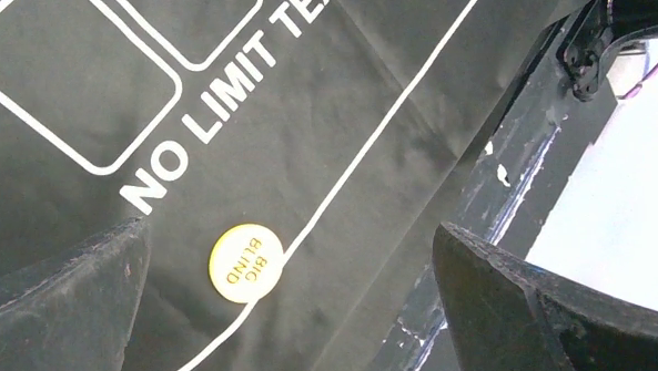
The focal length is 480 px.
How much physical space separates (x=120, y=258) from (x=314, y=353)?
25.4cm

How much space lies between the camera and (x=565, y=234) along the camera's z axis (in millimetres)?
517

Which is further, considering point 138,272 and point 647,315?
point 138,272

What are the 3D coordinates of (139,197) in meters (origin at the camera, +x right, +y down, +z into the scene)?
(-0.108, 0.007, 0.265)

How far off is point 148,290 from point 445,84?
272mm

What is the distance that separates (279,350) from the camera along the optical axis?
33.3 cm

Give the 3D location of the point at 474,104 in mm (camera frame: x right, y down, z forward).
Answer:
(122, -69, 413)

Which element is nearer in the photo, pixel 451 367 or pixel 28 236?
pixel 28 236

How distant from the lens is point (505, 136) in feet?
1.473

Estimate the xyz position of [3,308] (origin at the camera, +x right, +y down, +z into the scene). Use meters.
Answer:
(-0.054, 0.020, 0.076)

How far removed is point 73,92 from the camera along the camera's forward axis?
0.240 meters

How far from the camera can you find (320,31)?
1.048ft

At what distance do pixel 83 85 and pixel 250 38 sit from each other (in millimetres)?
102

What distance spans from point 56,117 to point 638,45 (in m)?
0.597

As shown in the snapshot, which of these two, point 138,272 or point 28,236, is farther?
point 28,236

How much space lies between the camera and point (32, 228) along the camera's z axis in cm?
23.6

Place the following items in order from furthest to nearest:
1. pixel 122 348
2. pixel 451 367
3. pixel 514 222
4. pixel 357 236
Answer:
pixel 514 222, pixel 451 367, pixel 357 236, pixel 122 348

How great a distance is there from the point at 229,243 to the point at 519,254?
0.303 m

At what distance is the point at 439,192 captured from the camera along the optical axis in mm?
405

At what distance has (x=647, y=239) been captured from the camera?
625 mm

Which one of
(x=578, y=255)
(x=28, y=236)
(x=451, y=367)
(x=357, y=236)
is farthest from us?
(x=578, y=255)

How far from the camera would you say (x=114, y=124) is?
0.253m

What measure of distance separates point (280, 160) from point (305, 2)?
105mm
